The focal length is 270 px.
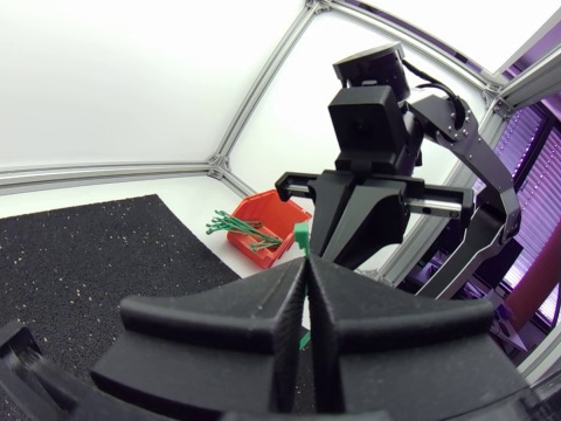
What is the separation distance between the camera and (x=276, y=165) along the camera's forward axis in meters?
0.909

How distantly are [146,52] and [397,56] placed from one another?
54.0 centimetres

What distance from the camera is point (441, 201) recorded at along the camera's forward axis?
15.8 cm

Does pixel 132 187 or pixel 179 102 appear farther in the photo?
pixel 179 102

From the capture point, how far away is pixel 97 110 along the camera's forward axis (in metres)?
0.460

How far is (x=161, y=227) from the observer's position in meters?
0.544

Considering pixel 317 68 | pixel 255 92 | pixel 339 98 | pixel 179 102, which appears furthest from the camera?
pixel 255 92

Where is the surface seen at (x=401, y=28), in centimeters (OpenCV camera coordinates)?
(37.3, -57.5, 63.1)

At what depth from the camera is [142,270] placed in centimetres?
41.6

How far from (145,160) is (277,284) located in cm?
75.7

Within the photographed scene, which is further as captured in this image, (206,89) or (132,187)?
(206,89)

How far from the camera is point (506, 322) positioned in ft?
4.265

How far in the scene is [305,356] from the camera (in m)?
0.444

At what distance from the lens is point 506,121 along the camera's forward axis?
0.547 metres

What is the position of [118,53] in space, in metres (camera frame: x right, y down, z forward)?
(-0.352, -0.317, 0.408)

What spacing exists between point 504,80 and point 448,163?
12.76 inches

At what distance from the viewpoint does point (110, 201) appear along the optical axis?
50.0cm

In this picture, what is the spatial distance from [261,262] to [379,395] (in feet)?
2.023

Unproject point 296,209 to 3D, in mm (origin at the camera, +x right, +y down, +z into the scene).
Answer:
(46, -2, 770)

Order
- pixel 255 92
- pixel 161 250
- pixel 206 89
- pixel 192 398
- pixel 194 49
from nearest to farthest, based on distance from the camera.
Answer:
pixel 192 398
pixel 161 250
pixel 194 49
pixel 206 89
pixel 255 92

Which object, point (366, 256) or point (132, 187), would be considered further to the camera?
point (132, 187)

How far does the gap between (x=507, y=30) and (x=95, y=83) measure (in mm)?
902

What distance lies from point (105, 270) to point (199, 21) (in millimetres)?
584
